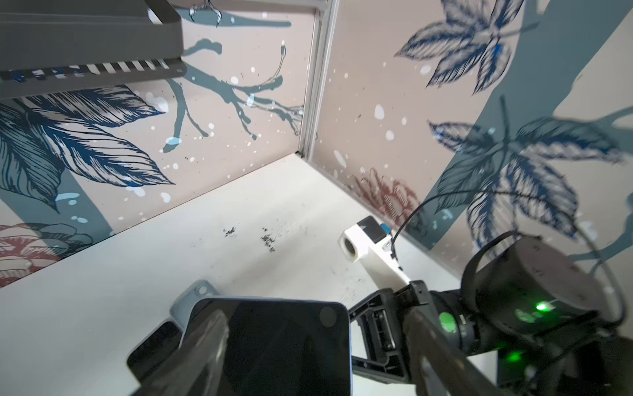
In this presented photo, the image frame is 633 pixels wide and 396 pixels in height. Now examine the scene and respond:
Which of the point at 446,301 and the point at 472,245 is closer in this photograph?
the point at 446,301

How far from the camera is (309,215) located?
0.601 metres

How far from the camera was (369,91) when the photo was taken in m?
0.570

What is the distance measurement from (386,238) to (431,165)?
0.360 meters

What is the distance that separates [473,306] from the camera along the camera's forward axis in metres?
0.207

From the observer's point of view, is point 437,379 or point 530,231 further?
point 530,231

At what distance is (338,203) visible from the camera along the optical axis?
2.137ft

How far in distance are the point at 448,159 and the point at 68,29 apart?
0.604 m

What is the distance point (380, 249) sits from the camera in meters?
0.244

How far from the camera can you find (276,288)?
452mm

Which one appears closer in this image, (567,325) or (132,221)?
(567,325)

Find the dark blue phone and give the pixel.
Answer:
(274, 342)

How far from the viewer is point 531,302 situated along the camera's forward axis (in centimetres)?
16.4

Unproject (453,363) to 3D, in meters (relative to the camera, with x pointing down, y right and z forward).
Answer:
(0.047, 0.041, 0.066)

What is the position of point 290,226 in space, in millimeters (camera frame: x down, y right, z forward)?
(77, -61, 564)

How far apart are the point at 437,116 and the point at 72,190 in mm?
720

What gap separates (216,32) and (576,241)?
0.772 m

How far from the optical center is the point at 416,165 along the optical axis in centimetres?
56.0
